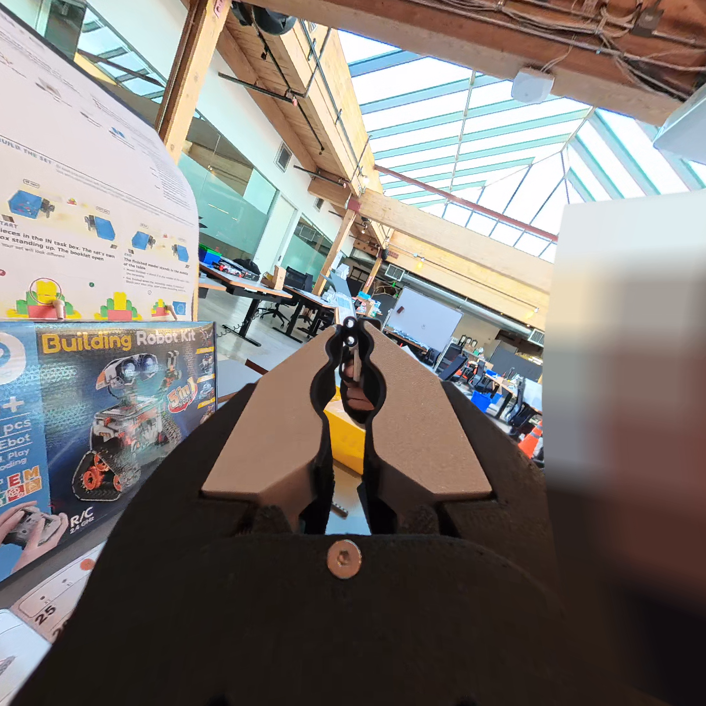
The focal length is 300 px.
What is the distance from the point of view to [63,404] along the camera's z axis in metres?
0.292

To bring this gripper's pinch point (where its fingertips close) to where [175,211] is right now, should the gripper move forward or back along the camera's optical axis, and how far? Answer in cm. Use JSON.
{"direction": "forward", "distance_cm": 33.9}

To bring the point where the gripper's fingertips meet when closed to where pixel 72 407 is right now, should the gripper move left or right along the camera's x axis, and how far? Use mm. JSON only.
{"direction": "left", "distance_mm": 283}

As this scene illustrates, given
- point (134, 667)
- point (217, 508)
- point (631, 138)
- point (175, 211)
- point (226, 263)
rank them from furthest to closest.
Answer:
point (631, 138) > point (226, 263) > point (175, 211) > point (217, 508) > point (134, 667)

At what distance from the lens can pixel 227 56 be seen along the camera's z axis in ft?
13.196

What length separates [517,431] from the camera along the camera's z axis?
452.4 cm

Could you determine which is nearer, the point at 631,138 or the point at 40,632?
the point at 40,632

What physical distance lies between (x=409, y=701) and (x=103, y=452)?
1.373 feet

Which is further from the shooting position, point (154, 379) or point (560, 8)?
point (560, 8)

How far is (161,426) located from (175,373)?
0.075m

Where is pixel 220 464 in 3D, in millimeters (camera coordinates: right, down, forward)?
(-32, 27, 70)

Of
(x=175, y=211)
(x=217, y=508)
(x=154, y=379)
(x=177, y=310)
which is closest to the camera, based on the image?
(x=217, y=508)

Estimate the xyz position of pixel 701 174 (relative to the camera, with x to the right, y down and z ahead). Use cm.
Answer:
(526.2, -269.3, 446.9)

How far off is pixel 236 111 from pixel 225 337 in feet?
12.161

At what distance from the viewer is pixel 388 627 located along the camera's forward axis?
0.043 metres

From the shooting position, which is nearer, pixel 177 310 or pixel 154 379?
pixel 154 379

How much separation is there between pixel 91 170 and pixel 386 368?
1.589 ft

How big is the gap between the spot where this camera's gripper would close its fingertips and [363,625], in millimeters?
122

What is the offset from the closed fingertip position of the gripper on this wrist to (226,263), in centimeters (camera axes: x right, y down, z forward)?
(-118.5, -82.3, 262.9)

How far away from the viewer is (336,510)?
552mm

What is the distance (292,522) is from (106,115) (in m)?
0.611

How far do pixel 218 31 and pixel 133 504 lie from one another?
12.802ft

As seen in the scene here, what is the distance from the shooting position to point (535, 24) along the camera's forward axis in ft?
6.061

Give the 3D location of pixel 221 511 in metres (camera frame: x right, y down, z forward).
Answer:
(-0.027, 0.033, 0.061)

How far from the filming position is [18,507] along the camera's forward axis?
0.860ft

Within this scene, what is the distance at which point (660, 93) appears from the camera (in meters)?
1.748

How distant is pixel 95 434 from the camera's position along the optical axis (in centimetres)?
32.3
